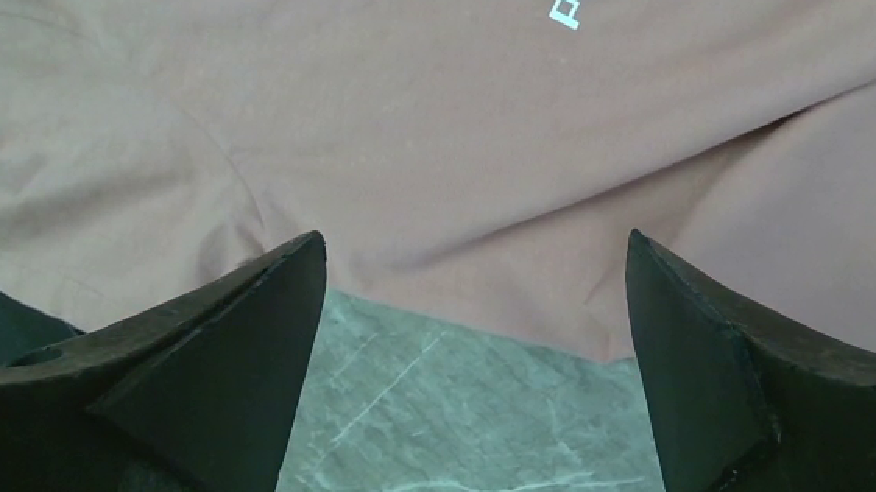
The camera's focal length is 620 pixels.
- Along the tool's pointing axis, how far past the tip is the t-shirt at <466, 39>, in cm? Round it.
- 13 cm
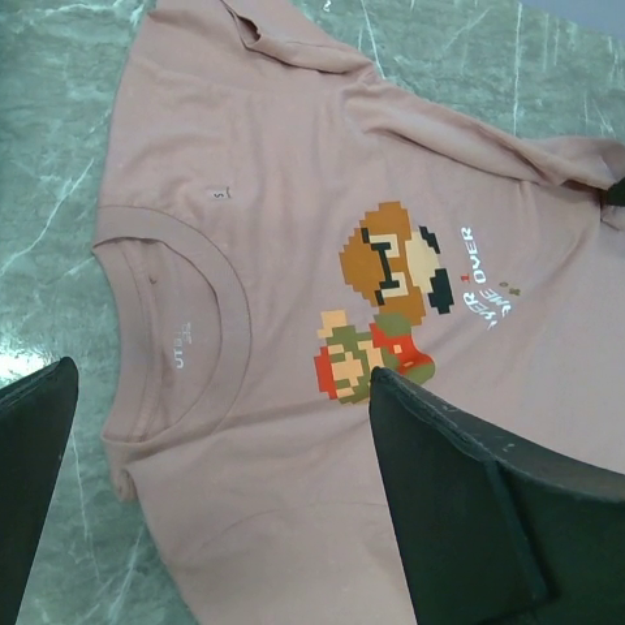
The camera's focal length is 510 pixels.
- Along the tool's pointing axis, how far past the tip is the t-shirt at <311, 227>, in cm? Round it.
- 24 cm
